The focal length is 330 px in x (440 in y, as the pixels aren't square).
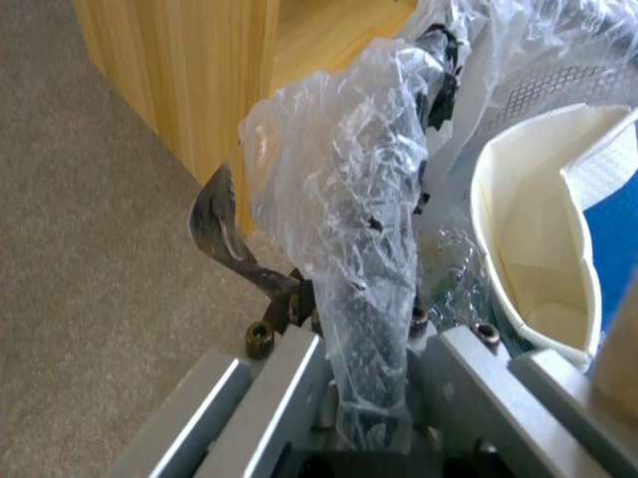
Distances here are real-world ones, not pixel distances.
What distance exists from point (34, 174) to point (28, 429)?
27.2 centimetres

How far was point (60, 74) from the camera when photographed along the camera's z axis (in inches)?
21.51

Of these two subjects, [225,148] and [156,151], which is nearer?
[225,148]

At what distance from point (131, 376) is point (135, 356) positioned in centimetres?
1.9

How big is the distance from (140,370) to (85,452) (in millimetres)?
80

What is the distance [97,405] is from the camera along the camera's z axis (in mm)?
373

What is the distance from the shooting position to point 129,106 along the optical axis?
1.802 ft

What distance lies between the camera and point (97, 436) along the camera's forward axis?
361 millimetres

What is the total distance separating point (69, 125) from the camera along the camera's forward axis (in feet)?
1.675

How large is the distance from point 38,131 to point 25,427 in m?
0.334

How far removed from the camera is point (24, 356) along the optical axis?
1.235ft

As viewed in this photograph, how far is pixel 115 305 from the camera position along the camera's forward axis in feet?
1.383

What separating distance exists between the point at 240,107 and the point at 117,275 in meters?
0.251

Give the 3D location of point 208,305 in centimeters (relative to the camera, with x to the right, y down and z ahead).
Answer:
(-15.3, 6.7, 45.1)

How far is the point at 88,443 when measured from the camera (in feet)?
1.172

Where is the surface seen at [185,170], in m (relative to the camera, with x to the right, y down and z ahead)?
(-0.216, -0.086, 0.527)

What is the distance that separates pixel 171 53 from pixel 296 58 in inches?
9.13

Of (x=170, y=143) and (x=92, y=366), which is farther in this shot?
(x=170, y=143)

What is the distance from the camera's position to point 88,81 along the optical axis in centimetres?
55.2

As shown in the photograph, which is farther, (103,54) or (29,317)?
(103,54)

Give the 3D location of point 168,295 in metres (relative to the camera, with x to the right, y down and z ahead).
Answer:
(-0.205, 0.056, 0.443)
